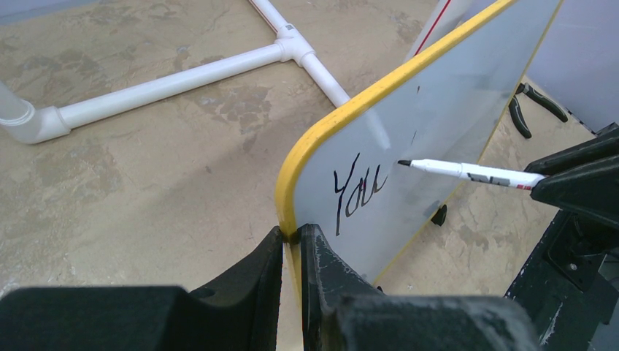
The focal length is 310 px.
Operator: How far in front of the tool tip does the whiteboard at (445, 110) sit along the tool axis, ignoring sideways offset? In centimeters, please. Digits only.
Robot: 8.7
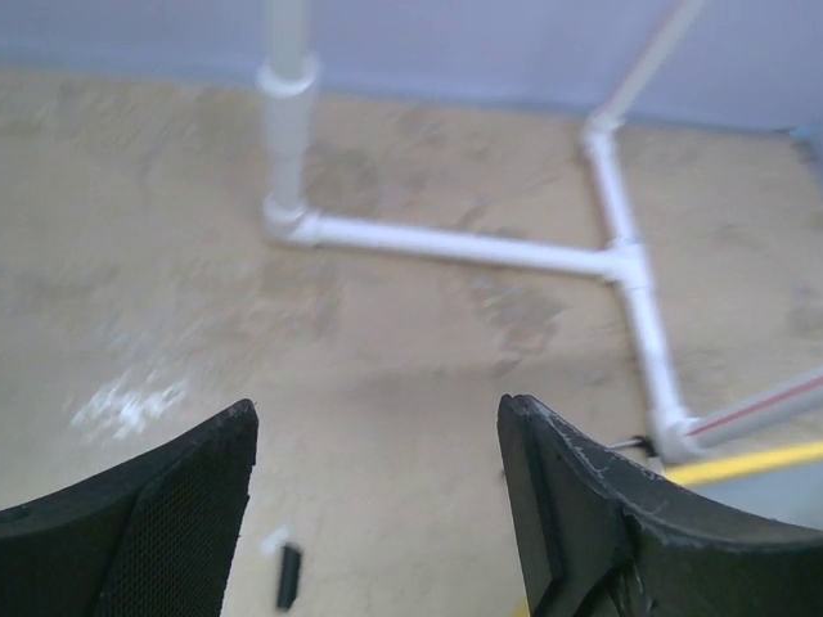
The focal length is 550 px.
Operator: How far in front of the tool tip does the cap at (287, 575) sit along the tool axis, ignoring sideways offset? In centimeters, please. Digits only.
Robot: 4.0
